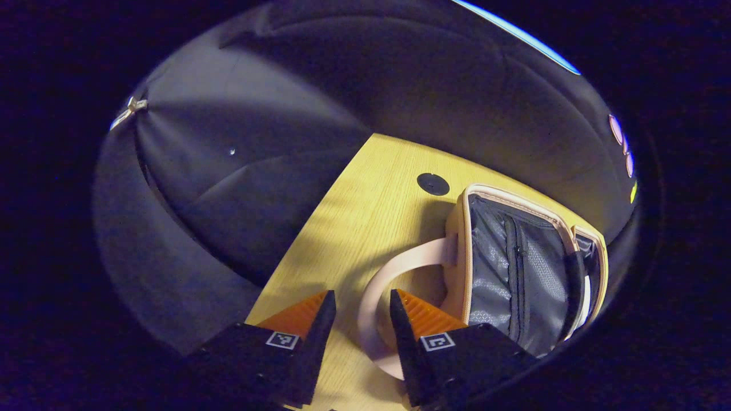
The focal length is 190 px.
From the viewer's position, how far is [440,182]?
0.281 meters

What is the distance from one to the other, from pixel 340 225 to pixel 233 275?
12.03 inches

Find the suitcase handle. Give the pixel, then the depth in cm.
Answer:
(374, 285), 13.3 cm

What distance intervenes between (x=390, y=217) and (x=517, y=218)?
0.179 meters

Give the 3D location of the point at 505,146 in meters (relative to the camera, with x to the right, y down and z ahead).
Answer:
(0.261, -0.129, 0.248)

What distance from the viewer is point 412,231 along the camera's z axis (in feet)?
0.714

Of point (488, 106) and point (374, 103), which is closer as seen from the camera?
point (488, 106)

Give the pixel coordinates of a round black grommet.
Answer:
(432, 184)

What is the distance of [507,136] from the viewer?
224mm

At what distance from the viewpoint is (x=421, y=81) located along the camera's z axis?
0.198 m

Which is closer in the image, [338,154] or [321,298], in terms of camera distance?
[321,298]

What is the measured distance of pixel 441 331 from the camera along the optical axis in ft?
0.234

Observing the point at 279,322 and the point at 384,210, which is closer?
the point at 279,322

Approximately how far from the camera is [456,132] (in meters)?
0.272

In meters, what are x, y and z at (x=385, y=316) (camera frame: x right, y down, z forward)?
(0.018, 0.108, 0.134)

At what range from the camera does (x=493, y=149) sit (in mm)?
268

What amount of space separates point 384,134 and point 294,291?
0.346 metres

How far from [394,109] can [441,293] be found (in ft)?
1.029

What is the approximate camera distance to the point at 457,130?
0.266m
